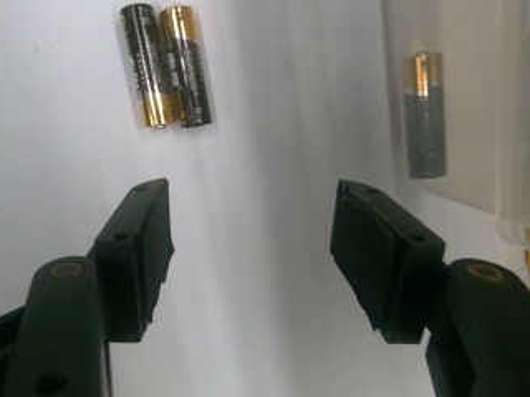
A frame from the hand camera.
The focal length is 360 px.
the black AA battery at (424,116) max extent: 0.048 m
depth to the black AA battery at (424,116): 0.141 m
